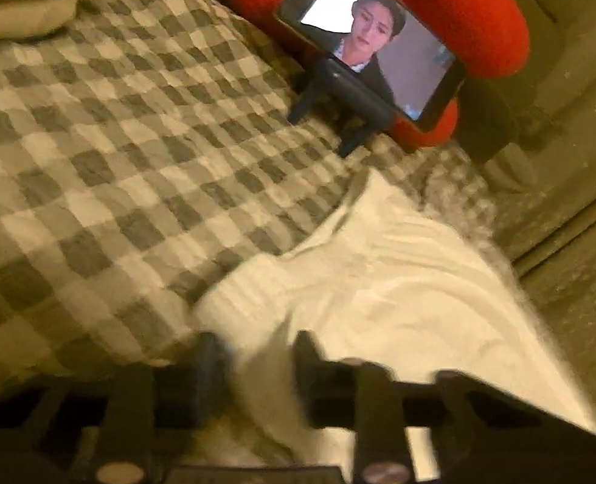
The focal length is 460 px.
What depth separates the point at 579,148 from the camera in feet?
5.257

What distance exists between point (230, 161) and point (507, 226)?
72.13 inches

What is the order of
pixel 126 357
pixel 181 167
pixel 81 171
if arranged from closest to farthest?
pixel 126 357, pixel 81 171, pixel 181 167

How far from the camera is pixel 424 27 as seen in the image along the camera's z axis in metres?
0.327

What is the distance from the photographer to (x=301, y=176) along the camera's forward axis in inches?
11.62

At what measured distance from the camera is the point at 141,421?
0.074 m

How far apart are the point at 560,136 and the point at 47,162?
1.924m

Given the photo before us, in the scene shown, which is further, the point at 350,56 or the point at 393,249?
the point at 350,56

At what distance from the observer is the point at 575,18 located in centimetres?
145.4

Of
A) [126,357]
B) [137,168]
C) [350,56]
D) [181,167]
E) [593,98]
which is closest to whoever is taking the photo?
[126,357]

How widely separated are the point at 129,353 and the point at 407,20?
313 millimetres

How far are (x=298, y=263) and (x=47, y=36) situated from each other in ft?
0.615

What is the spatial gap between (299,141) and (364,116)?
0.055m

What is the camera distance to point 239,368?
6.02 inches

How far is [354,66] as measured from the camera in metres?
0.322

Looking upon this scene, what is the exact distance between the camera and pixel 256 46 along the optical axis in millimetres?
370

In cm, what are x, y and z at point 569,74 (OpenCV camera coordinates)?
(113.0, -67.0, 153.7)

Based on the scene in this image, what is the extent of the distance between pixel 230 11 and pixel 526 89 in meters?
1.544

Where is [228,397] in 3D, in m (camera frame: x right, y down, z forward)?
(-0.023, 0.054, 0.149)

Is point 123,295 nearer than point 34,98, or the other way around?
point 123,295

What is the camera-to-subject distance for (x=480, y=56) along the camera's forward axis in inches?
17.33

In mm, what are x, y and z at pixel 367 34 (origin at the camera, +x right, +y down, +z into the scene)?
(55, -155, 316)

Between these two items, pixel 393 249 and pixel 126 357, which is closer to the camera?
pixel 126 357
